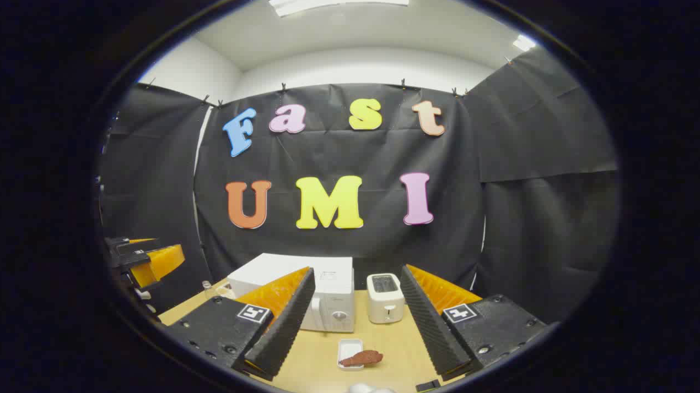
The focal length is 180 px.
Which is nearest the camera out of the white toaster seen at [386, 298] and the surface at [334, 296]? the surface at [334, 296]
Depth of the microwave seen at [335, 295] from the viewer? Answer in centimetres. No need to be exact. 41 cm
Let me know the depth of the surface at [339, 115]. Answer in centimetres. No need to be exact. 98 cm
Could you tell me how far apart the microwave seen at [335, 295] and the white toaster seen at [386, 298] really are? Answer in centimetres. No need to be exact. 19 cm
